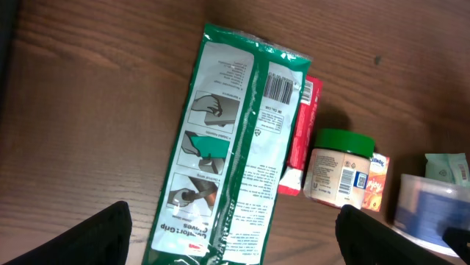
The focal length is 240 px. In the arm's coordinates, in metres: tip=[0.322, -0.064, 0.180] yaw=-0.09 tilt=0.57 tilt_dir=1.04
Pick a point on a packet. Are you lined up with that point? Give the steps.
Packet: pixel (209, 230)
Spot straight below the gripper: (193, 172)
Error right in the picture ≈ 0.019 m
Error up in the picture ≈ -0.066 m
Picture right, in the arm's axes = (cos(yaw), sin(yaw)) = (cos(-0.09), sin(-0.09)) = (0.996, -0.090)
Picture up, in the arm's axes = (-sin(yaw), cos(yaw)) = (0.090, 0.996)
Move = error right × picture right + error up × picture up = 0.019 × (0.996, -0.090) + (-0.066) × (0.090, 0.996) = (0.013, -0.067) m
Goal = tip + move = (0.322, -0.064) + (0.013, -0.067) = (0.335, -0.131) m
Distance to move = √(0.013² + (-0.067)²) = 0.068 m
Lined up (within 0.02 m)? 0.068 ≥ 0.02, so no
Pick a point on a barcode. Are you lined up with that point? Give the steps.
Barcode: pixel (277, 87)
Spot straight below the gripper: (193, 172)
Error right in the picture ≈ 0.098 m
Error up in the picture ≈ 0.100 m
Picture right, in the arm's axes = (cos(yaw), sin(yaw)) = (cos(-0.09), sin(-0.09)) = (0.996, -0.090)
Picture up, in the arm's axes = (-sin(yaw), cos(yaw)) = (0.090, 0.996)
Move = error right × picture right + error up × picture up = 0.098 × (0.996, -0.090) + 0.100 × (0.090, 0.996) = (0.107, 0.091) m
Goal = tip + move = (0.322, -0.064) + (0.107, 0.091) = (0.429, 0.027) m
Distance to move = √(0.107² + 0.091²) = 0.140 m
Lined up (within 0.02 m)? 0.140 ≥ 0.02, so no
